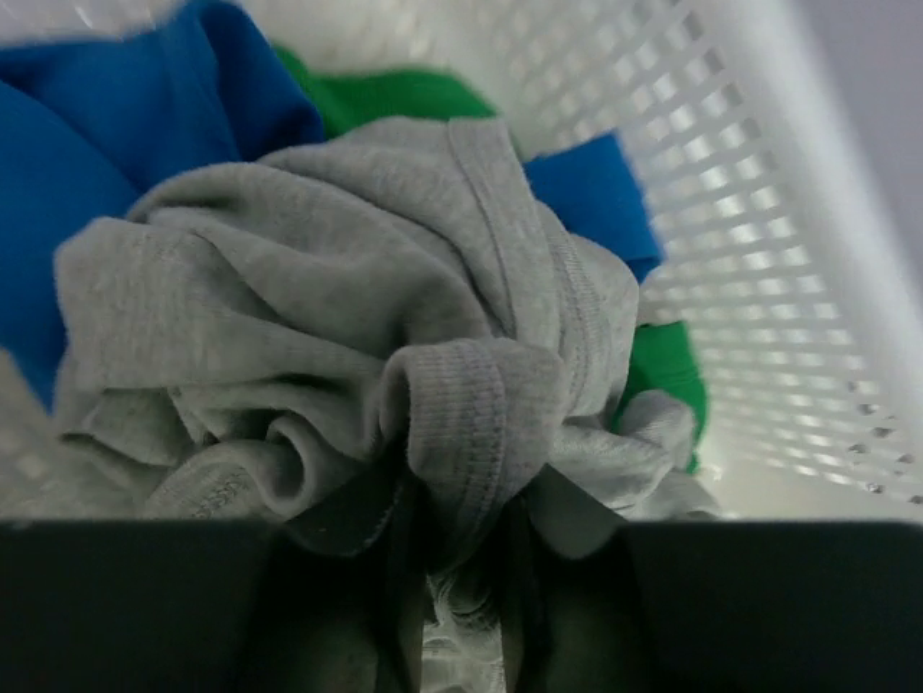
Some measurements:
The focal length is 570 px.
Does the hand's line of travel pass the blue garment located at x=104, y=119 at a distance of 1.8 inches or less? No.
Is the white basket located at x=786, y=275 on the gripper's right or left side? Right.
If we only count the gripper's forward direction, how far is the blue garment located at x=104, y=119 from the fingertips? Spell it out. Two inches.
